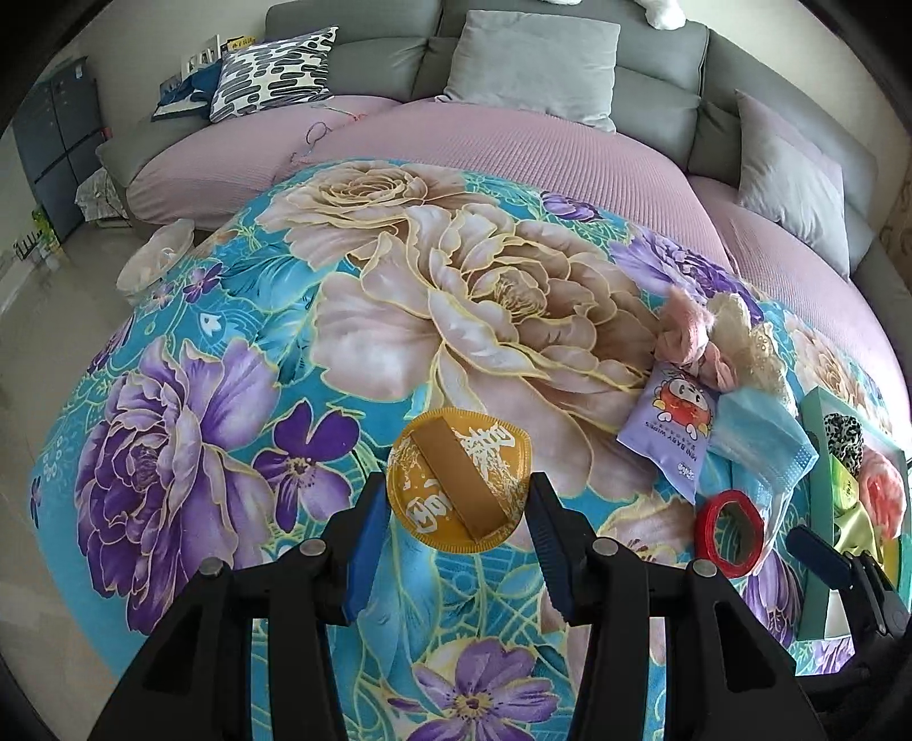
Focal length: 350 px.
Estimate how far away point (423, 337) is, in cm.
22.5
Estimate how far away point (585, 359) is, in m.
0.23
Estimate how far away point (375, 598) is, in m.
0.15
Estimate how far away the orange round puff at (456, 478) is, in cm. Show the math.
True size ≈ 5.0 cm
Edge pixels: (441, 550), (472, 411)
Size in pixels = √((472 - 441)² + (550 - 411)²) = 142 px
Depth = focal length · true size / size in pixels = 350 · 5.0 / 142 = 12.3 cm
